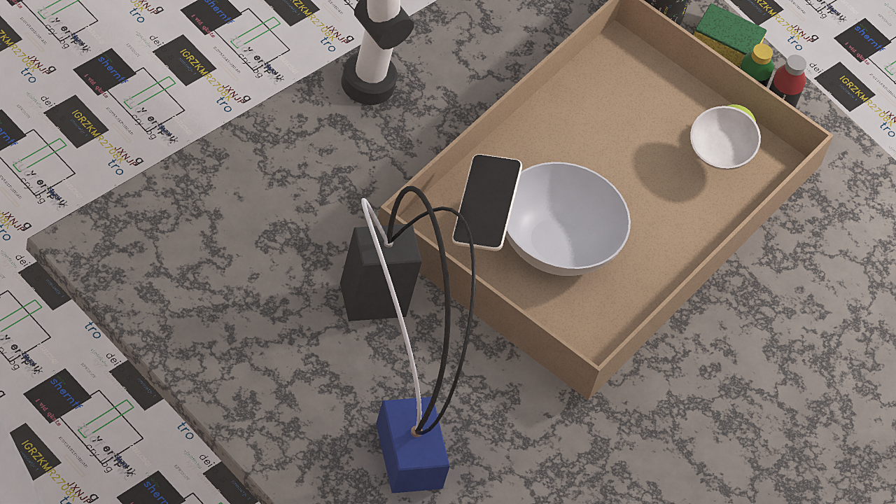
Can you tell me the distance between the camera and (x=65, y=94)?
6112 millimetres

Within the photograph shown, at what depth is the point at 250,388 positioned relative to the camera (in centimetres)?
476.6

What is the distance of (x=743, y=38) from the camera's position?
5.259 m

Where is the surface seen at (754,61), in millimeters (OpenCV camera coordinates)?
(464, -289, 5166)

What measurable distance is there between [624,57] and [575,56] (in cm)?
7.8

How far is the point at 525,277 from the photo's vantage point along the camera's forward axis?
4959 mm

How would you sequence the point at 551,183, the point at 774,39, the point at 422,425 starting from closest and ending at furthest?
the point at 422,425 → the point at 551,183 → the point at 774,39

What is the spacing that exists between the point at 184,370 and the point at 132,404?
100.3 cm

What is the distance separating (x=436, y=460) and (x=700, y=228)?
64.1 cm

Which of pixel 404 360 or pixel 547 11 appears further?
pixel 547 11

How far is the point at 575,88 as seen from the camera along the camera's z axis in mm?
5186

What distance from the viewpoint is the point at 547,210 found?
5.029 meters

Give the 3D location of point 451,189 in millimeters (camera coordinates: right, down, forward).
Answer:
(6, -92, 5031)

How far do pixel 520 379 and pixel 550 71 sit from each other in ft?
1.811

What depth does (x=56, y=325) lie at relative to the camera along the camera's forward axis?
581.8cm

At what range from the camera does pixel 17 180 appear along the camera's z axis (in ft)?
19.626

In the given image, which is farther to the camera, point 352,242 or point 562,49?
point 562,49
